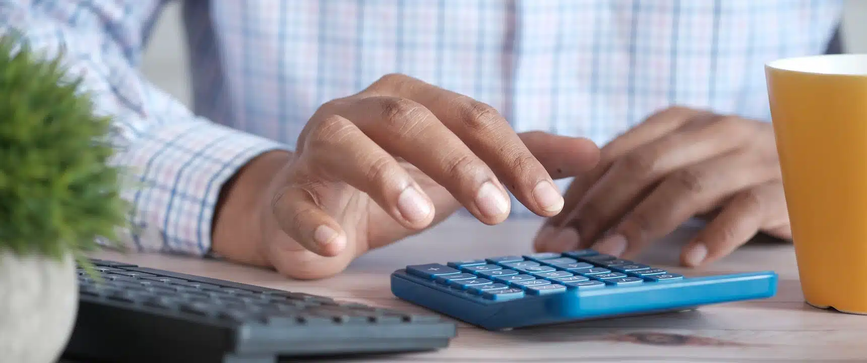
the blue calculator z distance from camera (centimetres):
48.2
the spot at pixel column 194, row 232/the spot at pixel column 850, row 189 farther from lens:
spot at pixel column 194, row 232
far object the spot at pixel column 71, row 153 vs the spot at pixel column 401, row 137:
spot at pixel column 401, row 137
